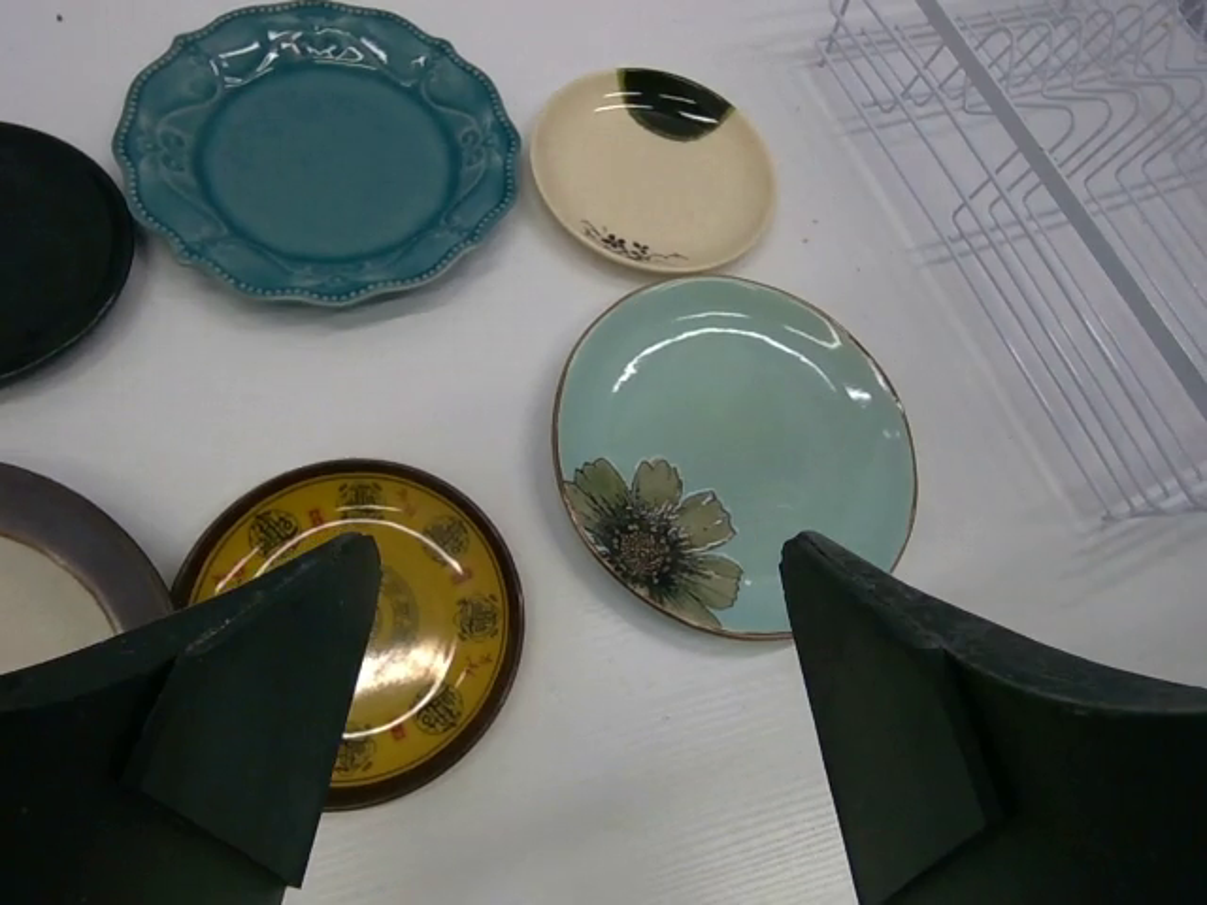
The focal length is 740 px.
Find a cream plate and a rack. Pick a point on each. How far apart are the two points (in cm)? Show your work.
Cream plate: at (651, 168), depth ~ 45.4 cm
Rack: at (1021, 121), depth ~ 37.9 cm
Offset in the image plane ~ 18.8 cm
Depth offset = 45.4 - 37.9 = 7.5 cm
Distance = sqrt(offset in the image plane**2 + depth offset**2) = sqrt(18.8**2 + 7.5**2) = 20.2 cm
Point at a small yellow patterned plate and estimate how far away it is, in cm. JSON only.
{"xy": [446, 640], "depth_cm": 33.0}
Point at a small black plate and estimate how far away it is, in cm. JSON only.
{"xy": [65, 215], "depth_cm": 35.6}
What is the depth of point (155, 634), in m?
0.092
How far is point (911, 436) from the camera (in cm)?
40.6
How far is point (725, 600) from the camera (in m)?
0.360
